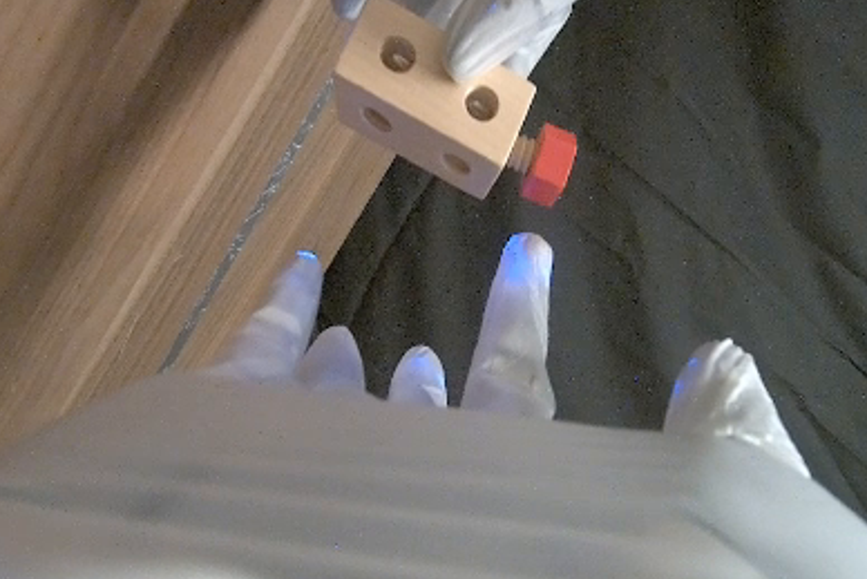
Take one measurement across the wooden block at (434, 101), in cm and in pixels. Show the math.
Physical span ≈ 5.8 cm
Edge pixels: (345, 48), (512, 148)
Span in the image = √((512 − 345)² + (148 − 48)²) = 195 px
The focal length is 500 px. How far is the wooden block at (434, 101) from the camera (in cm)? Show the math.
Distance from the camera = focal length × physical span / span in the image = 500 × 5.8 / 195 = 14.9 cm
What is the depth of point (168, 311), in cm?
33.7
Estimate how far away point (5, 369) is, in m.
0.236
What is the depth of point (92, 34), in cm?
18.2
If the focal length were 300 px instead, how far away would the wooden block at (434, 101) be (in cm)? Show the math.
Distance from the camera = focal length × physical span / span in the image = 300 × 5.8 / 195 = 8.9 cm
